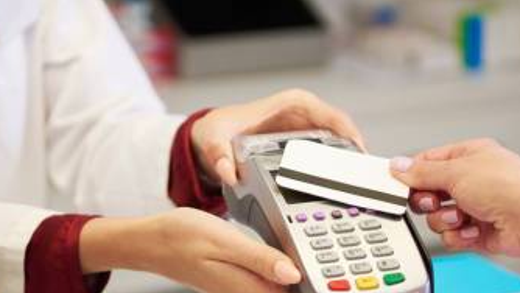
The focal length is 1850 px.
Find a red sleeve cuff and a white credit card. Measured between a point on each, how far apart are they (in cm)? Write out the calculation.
Red sleeve cuff: pixel (190, 173), depth ≈ 154.9 cm
White credit card: pixel (341, 176), depth ≈ 128.7 cm
Offset in the image plane ≈ 11.7 cm
Depth offset = 154.9 − 128.7 = 26.2 cm
Distance = √(offset in the image plane² + depth offset²) = √(11.7² + 26.2²) = 28.7 cm
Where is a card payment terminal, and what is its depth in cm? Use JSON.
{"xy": [332, 242], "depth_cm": 123.2}
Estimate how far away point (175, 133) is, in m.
1.569
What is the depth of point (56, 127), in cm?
166.3
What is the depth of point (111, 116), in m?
1.643
